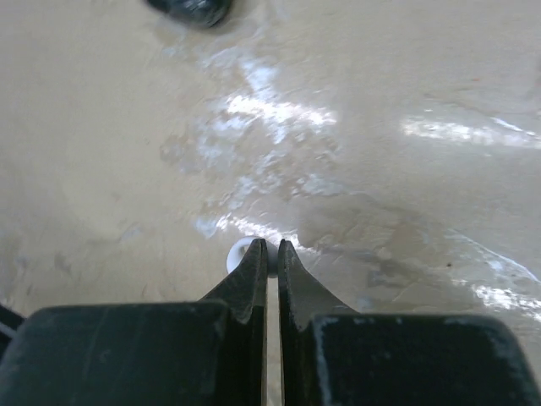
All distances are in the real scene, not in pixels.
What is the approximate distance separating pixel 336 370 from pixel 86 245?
29.4 cm

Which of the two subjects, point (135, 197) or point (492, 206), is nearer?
point (492, 206)

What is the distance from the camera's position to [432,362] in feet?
0.10

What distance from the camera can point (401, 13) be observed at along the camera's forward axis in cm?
16.2

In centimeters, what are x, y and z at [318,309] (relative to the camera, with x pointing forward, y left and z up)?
(7.6, -0.9, -2.3)

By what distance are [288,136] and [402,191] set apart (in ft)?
0.23

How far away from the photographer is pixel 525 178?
0.15m

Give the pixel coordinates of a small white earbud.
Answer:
(241, 256)

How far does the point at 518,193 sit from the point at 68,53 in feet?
1.06

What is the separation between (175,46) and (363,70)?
0.419 ft

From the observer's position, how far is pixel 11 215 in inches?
12.42

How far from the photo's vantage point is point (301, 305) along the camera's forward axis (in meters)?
0.08

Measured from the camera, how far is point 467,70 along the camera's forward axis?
6.02 inches

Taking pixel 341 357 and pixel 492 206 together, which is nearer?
pixel 341 357

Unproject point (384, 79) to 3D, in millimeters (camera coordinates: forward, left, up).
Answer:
(168, -54, 66)

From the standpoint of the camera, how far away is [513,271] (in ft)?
0.50

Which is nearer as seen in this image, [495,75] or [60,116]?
[495,75]

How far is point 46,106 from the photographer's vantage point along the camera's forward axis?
281 mm
